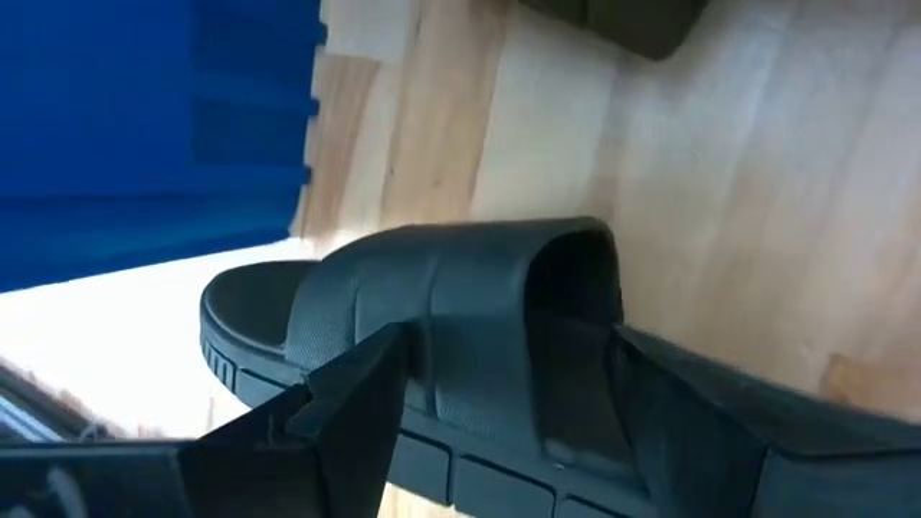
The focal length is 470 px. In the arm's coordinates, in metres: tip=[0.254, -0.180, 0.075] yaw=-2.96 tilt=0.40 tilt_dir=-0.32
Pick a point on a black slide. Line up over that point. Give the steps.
Black slide: pixel (573, 422)
Spot straight below the gripper: (507, 344)
Gap right in the picture ~ 0.017 m
Gap up in the picture ~ -0.014 m
Picture right, in the arm's axes = (cos(yaw), sin(yaw)) = (cos(-2.96), sin(-2.96)) = (-0.984, -0.181)
Picture up, in the arm's axes = (-sin(yaw), cos(yaw)) = (0.181, -0.984)
Move = gap right * picture right + gap up * picture up = 0.017 * (-0.984, -0.181) + (-0.014) * (0.181, -0.984) = (-0.019, 0.011) m
New position = tip + move = (0.254, -0.180) + (-0.019, 0.011) = (0.235, -0.169) m
Length of the move = sqrt((-0.019)**2 + 0.011**2) = 0.022 m
Lined up before moving (within 0.02 m)? 0.022 >= 0.02, so no
